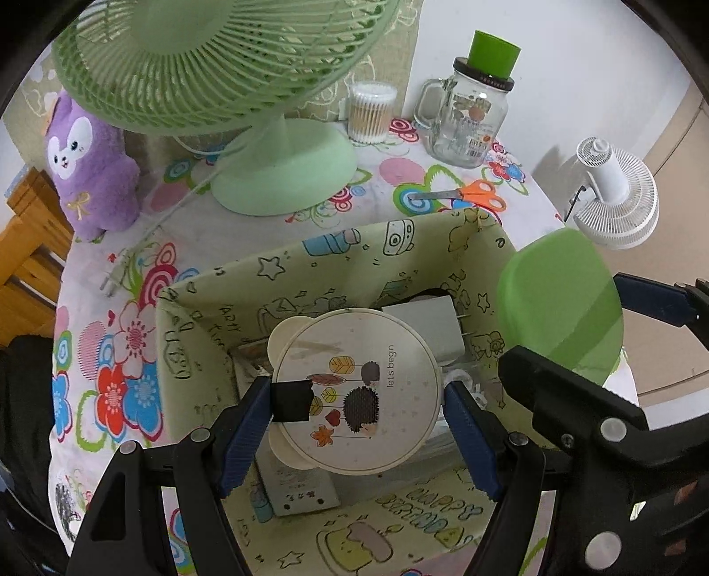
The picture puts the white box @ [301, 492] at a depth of 139 mm.
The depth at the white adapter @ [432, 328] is 158 mm.
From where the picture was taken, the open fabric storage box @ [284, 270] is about 126 mm away.
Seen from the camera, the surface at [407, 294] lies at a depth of 195 mm.
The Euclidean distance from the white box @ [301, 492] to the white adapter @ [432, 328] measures 131 mm.
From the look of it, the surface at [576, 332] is 81 mm from the camera.
